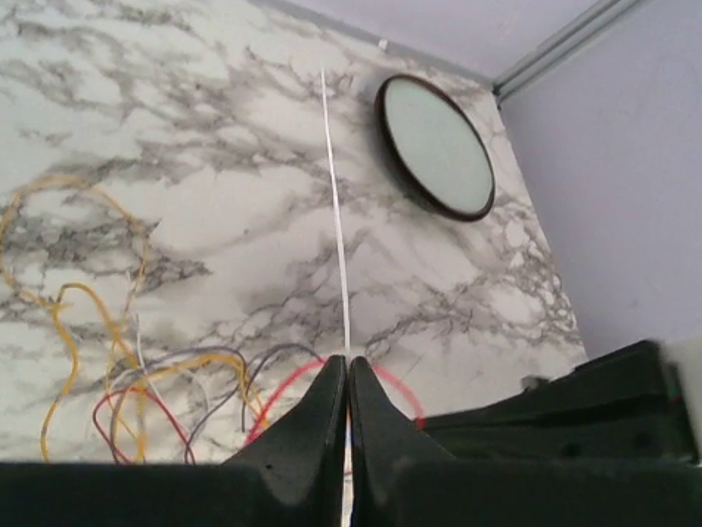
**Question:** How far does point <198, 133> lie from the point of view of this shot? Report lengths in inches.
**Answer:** 20.4

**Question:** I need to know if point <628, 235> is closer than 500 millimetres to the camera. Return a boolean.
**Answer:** False

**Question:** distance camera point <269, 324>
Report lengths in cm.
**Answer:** 48.4

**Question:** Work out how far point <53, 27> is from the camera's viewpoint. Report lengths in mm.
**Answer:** 468

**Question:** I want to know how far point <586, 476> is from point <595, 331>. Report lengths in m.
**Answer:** 0.917

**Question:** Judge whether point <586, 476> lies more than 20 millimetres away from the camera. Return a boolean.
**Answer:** True

